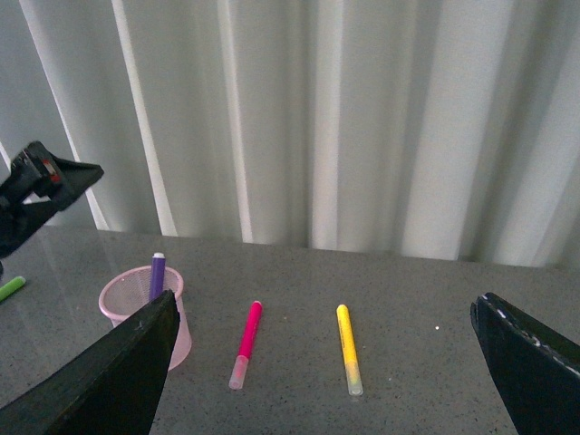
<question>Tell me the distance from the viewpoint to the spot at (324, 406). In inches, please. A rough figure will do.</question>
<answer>The camera is 15in from the spot at (324, 406).</answer>
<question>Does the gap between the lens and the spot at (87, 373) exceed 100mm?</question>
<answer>no</answer>
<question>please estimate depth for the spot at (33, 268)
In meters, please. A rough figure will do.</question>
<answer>Roughly 0.62m from the viewpoint.</answer>
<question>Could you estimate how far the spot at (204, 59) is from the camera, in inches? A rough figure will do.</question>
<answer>Roughly 23in.</answer>
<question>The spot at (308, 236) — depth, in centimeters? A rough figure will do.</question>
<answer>The depth is 69cm.</answer>
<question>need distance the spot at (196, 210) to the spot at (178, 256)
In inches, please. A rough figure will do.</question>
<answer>The distance is about 4in.</answer>
